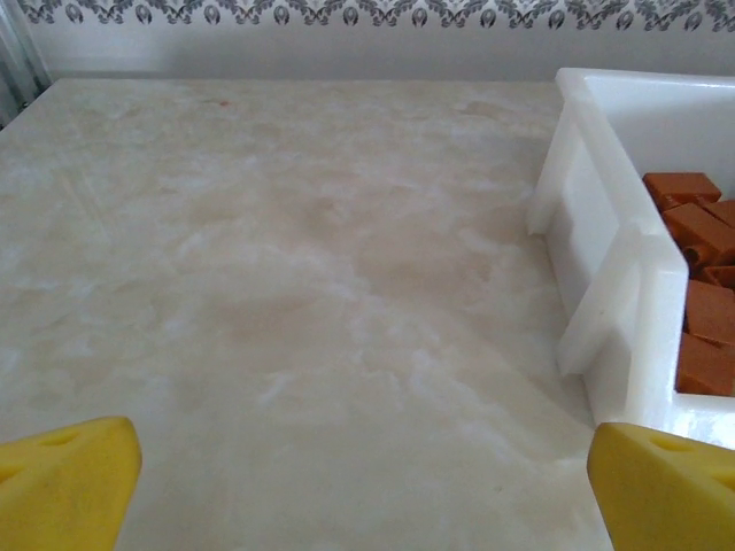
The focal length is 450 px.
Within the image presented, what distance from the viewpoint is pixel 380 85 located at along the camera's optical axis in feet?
1.279

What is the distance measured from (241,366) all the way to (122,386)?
0.160ft

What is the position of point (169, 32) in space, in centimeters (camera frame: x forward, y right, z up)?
(39.3, -16.8, 21.7)

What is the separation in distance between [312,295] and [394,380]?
0.197ft

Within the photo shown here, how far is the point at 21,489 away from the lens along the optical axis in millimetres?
64

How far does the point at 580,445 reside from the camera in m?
0.169

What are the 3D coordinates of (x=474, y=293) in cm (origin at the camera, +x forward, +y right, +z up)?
(22.2, 5.7, -0.7)

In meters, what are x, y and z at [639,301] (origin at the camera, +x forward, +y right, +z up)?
(0.131, 0.082, -0.006)

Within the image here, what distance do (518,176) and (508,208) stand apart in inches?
1.49

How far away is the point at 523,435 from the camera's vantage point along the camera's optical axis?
6.76 inches

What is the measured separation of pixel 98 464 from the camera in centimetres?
8.1

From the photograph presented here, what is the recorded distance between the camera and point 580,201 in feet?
0.659

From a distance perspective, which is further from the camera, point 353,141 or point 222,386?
point 353,141

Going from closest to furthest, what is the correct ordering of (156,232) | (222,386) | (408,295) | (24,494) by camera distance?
(24,494) → (222,386) → (408,295) → (156,232)

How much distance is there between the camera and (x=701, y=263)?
20.0 centimetres

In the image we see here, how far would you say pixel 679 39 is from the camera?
0.395 m

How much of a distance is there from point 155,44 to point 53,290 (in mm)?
282

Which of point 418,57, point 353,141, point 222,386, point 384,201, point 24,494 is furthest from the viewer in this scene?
point 418,57

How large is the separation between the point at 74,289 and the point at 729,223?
12.45 inches

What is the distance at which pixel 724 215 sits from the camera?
21.2cm

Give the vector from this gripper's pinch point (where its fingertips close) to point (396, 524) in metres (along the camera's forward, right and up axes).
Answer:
(0.056, 0.011, -0.047)

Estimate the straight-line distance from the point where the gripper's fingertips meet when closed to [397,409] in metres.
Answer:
0.088

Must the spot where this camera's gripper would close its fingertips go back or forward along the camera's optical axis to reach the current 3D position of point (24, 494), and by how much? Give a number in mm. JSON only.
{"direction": "back", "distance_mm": 29}

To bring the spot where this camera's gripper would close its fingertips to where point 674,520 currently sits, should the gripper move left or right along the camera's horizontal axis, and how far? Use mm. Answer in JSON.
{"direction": "right", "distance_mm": 49}

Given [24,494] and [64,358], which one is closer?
[24,494]

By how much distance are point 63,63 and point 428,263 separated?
0.403m

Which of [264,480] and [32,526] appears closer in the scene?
[32,526]
